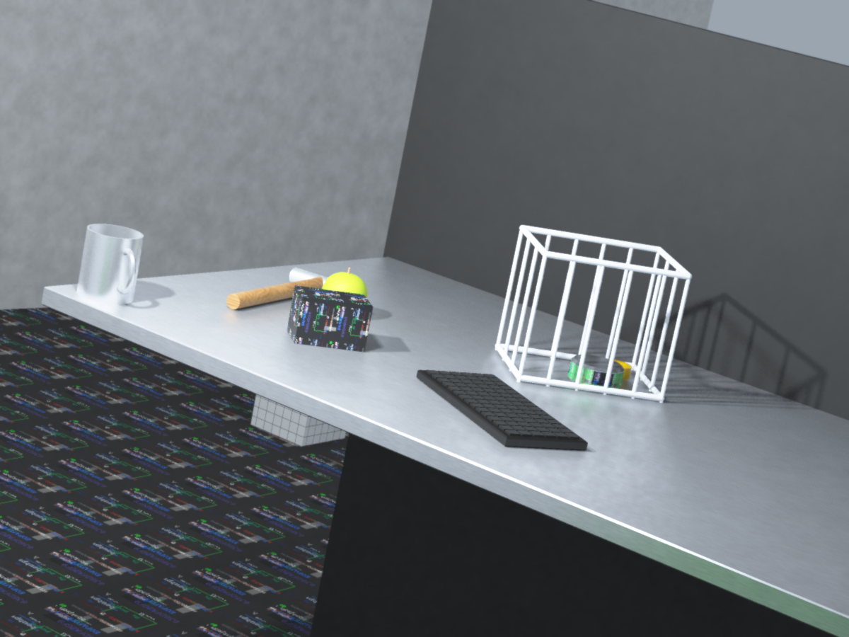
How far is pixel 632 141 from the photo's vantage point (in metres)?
3.758

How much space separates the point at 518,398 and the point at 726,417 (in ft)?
1.258

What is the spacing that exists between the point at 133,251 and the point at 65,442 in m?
2.019

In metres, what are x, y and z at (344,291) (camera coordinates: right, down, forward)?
(-0.123, -0.041, 3.423)

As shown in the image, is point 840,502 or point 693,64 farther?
point 693,64

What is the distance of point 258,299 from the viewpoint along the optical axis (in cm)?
352.2

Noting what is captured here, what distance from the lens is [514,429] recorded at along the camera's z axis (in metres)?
3.072

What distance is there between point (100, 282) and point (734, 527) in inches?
42.13

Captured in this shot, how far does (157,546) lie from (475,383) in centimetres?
166.7

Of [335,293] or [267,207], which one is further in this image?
[267,207]

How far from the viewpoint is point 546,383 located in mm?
3395

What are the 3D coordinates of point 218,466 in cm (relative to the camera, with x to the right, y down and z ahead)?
(-49.9, 35.7, 535.4)

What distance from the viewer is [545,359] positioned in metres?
3.562

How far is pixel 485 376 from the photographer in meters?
3.321

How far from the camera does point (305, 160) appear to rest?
7.038 m

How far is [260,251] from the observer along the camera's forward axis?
7.017 meters

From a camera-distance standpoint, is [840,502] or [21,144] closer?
[840,502]
